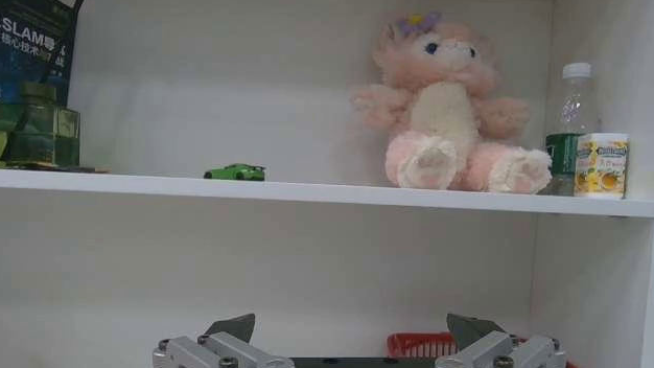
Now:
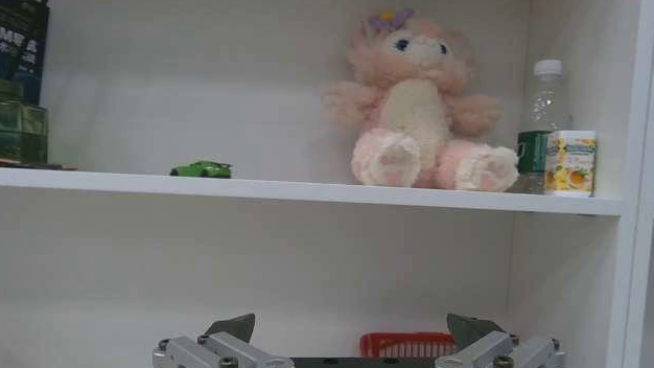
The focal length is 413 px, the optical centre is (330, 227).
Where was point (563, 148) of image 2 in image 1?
[595, 151]
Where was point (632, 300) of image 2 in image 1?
out of view
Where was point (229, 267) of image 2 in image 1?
[255, 268]
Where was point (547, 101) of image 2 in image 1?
[577, 104]
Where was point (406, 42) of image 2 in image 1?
[436, 45]
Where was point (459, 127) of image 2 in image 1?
[487, 129]
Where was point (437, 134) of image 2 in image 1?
[467, 136]
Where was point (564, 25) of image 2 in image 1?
[592, 28]
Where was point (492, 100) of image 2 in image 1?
[521, 103]
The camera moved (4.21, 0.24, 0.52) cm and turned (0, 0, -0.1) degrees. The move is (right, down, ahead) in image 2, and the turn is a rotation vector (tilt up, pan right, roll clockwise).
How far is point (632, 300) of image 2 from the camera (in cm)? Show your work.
Same point in image 1: out of view, so can't triangulate
Depth by eye ≈ 44.8 cm
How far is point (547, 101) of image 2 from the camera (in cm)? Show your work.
Same point in image 1: (577, 104)
Lens distortion: small
With the camera's turn undone = (577, 104) rotated by (0, 0, 0.1) degrees = (577, 104)
Shift in x = 577 − 547 = 30 px
Pixels from centre = 577 − 330 = 247 px
Depth = (focal length × move right − pixels from centre × move ahead) / shift = (413 × 4.21 − 247 × 0.52) / 30 = (1738.73 − 128.44) / 30 = 1610.29 / 30 = 53.7 cm
